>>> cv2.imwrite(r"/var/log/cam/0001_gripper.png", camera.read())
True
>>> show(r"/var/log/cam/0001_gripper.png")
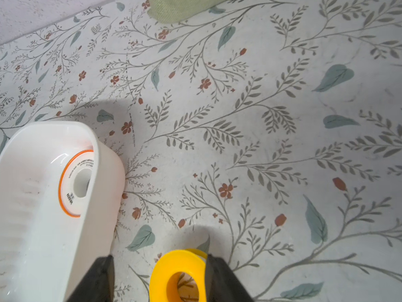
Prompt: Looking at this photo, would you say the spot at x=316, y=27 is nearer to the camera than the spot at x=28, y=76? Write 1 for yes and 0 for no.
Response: 1

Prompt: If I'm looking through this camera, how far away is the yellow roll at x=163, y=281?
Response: About 19.1 centimeters

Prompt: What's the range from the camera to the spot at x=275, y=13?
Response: About 26.9 centimeters

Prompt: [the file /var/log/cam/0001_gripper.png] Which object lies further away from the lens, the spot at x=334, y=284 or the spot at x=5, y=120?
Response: The spot at x=5, y=120

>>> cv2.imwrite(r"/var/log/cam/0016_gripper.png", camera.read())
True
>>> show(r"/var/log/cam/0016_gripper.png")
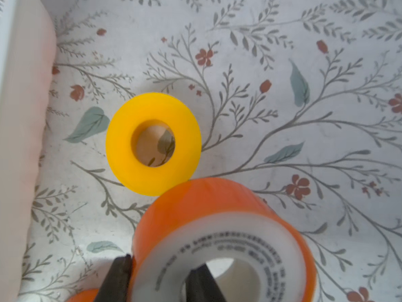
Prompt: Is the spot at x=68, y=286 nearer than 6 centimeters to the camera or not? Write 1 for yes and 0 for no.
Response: 0

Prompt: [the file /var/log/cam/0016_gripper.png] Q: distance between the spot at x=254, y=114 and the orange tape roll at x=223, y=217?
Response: About 10.6 centimeters

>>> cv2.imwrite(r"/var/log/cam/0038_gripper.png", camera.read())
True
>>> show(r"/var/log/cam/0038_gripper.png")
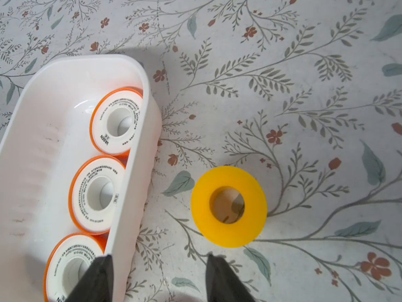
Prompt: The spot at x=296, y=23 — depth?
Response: About 25.4 centimeters

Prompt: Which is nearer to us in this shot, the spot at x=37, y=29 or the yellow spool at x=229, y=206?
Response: The yellow spool at x=229, y=206

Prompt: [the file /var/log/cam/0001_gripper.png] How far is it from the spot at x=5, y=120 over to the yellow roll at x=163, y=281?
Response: About 42.3 centimeters

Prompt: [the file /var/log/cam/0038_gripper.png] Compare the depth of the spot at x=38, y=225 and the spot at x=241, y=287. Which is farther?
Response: The spot at x=38, y=225

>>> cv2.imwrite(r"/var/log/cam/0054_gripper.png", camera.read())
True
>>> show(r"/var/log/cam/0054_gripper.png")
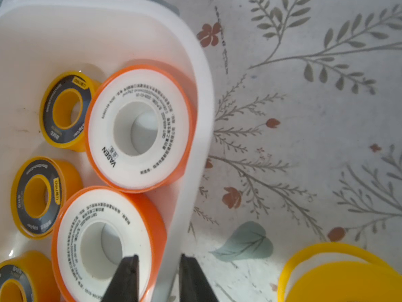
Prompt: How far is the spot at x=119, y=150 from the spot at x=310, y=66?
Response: About 12.0 centimeters

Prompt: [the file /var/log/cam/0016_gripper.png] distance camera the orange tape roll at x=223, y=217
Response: About 8.3 centimeters

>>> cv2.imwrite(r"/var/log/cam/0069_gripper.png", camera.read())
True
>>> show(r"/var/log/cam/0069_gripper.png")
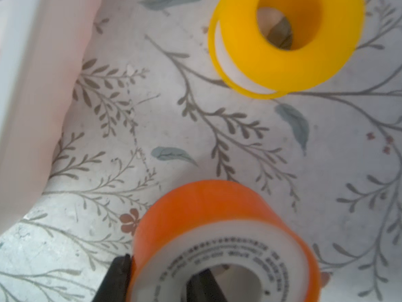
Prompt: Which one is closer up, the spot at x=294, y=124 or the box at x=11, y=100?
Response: The box at x=11, y=100

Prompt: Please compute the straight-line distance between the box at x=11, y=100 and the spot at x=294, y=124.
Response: About 12.4 centimeters

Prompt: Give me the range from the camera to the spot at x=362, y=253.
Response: About 14.1 centimeters

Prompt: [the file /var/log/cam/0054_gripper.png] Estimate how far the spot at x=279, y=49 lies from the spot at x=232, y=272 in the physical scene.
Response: About 12.7 centimeters

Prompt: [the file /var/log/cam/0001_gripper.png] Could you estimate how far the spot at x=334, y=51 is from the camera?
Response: About 23.7 centimeters

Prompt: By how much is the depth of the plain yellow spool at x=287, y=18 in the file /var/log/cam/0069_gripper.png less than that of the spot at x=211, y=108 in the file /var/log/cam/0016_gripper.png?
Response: 4.5 centimeters

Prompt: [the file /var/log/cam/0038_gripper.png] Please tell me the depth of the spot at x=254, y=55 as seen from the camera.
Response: About 25.3 centimeters

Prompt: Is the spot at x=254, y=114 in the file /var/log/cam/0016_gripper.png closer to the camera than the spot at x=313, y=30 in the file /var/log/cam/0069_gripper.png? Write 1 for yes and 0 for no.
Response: 0

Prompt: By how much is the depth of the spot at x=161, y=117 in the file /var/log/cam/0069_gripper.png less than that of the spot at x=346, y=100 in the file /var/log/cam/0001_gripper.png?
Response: 10.4 centimeters

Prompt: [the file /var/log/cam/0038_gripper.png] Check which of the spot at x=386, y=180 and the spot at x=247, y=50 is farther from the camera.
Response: The spot at x=247, y=50

